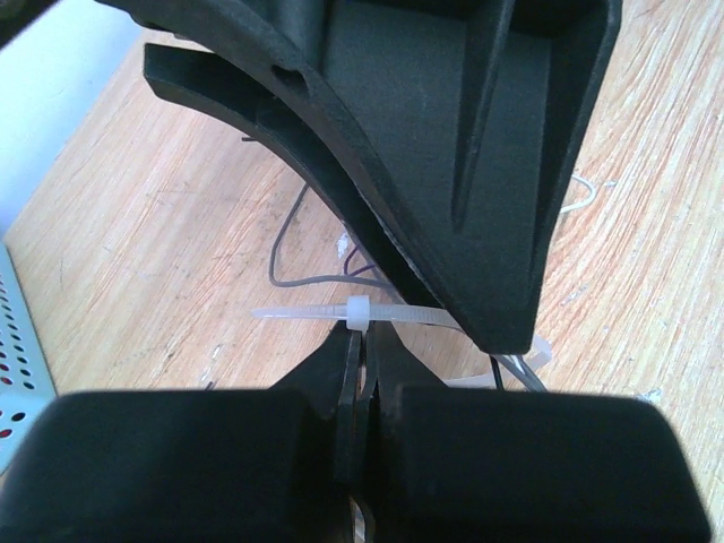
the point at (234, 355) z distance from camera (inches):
10.8
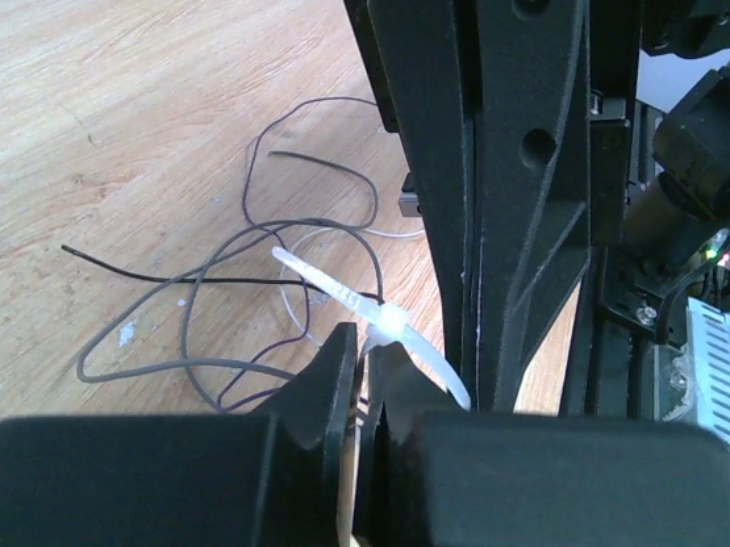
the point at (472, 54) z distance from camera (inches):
5.0
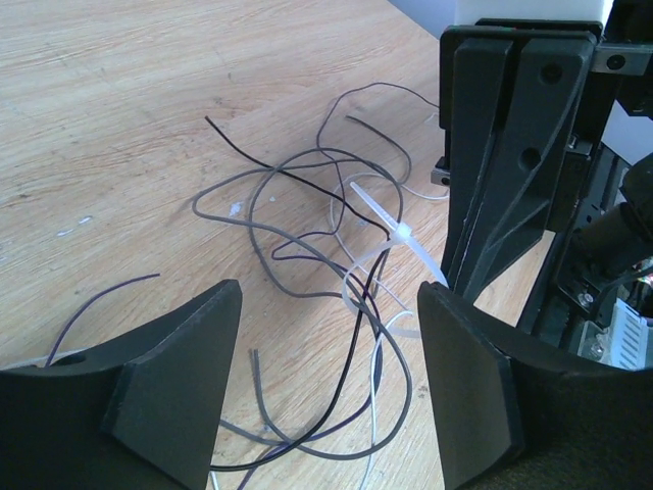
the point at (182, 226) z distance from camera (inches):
11.7
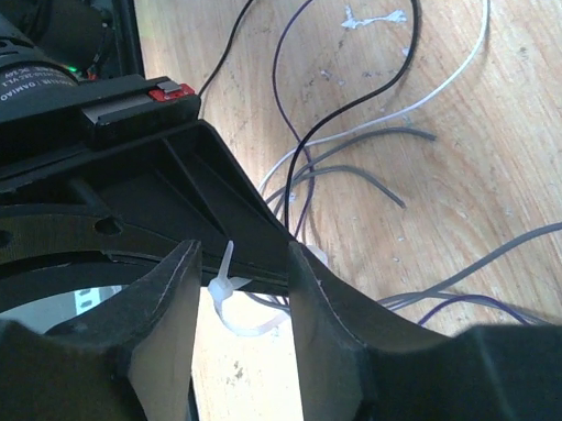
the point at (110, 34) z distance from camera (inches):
15.4
